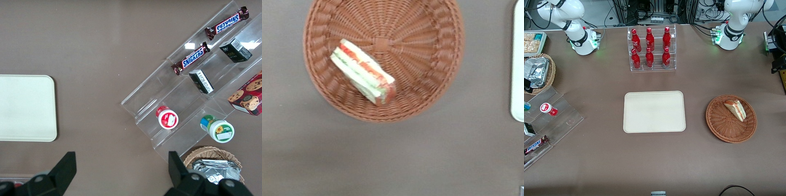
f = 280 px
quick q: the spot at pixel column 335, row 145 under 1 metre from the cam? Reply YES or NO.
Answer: YES
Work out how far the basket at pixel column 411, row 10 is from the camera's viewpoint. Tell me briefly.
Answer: Roughly 0.558 metres from the viewpoint.
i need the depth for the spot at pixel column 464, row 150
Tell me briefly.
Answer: Roughly 0.652 metres.
